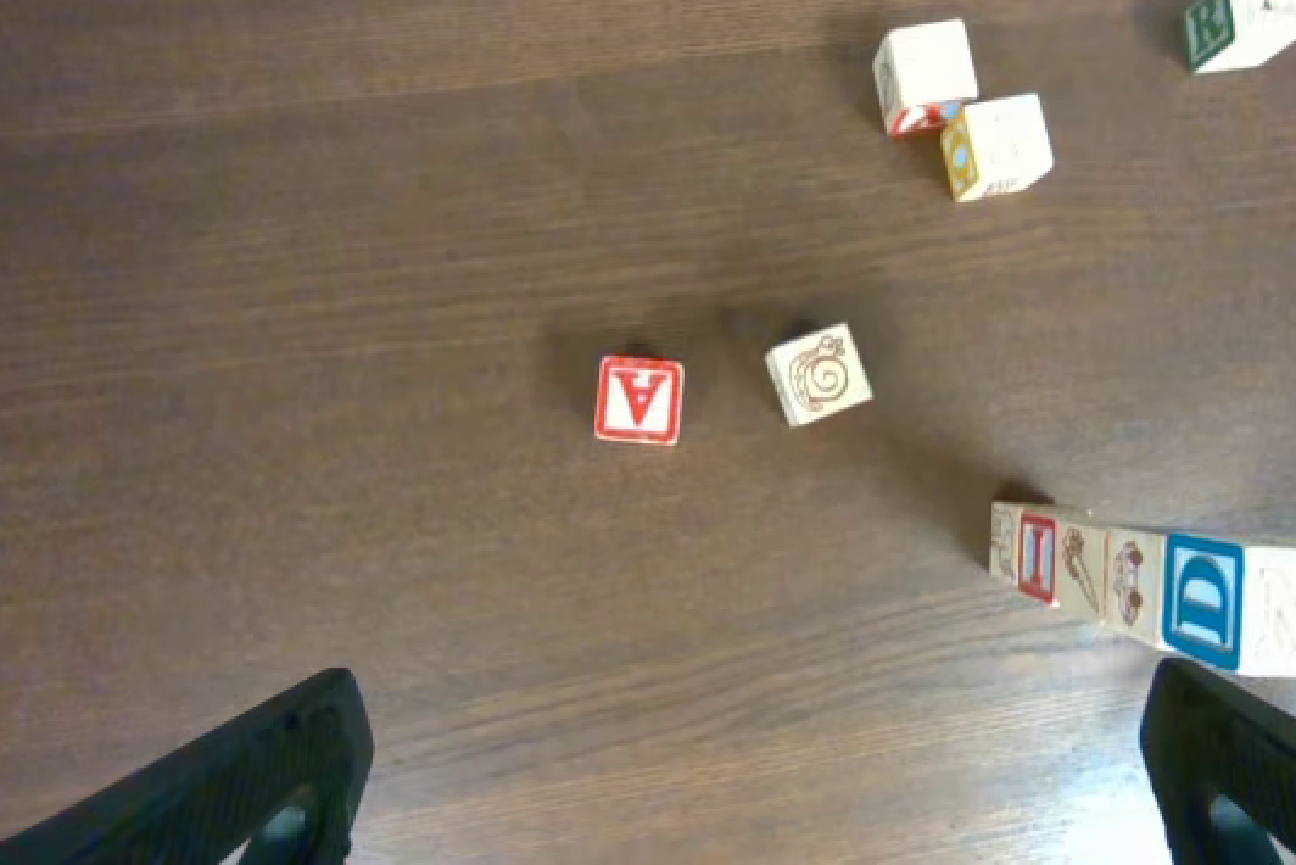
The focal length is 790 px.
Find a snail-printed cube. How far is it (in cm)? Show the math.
Location: (812, 364)
Edge pixels: (778, 389), (858, 360)
Size in the image = sqrt((858 - 778)^2 + (389 - 360)^2) = 85 px
Physical size ≈ 3.2 cm
Distance = focal length * physical size / size in the image = 790 * 3.2 / 85 = 29.7 cm
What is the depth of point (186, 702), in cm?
30.1
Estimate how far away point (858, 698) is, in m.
0.323
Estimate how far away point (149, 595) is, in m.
0.301
